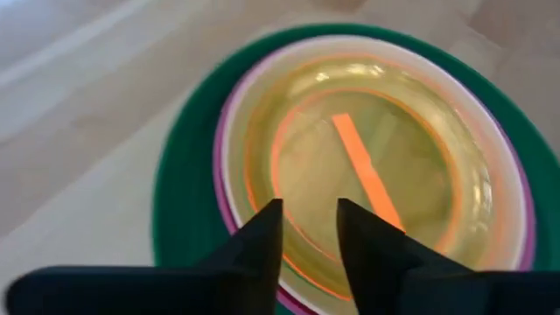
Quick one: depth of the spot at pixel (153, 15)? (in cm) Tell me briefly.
Depth: 23.1 cm.
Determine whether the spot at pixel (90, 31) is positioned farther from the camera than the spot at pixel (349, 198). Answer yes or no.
yes
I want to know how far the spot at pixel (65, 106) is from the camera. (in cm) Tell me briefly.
19.0 cm, roughly.
